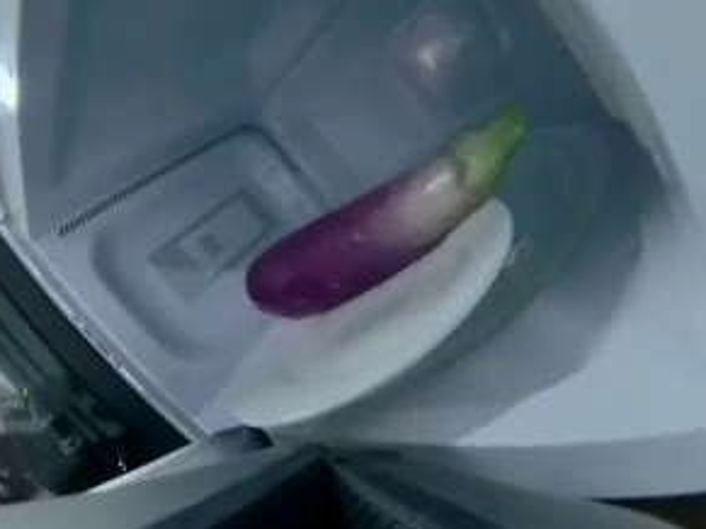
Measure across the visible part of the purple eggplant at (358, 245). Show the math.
True span ≈ 14.9 cm
Edge pixels: (256, 303), (514, 158)
Span in the image = √((514 − 256)² + (303 − 158)²) = 296 px
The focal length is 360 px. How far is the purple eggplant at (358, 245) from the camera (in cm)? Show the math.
Depth = focal length × true span / span in the image = 360 × 14.9 / 296 = 18.1 cm
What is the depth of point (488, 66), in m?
0.24
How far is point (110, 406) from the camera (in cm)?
22.9
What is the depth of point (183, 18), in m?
0.14
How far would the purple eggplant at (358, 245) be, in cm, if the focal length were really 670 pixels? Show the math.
Depth = focal length × true span / span in the image = 670 × 14.9 / 296 = 33.7 cm
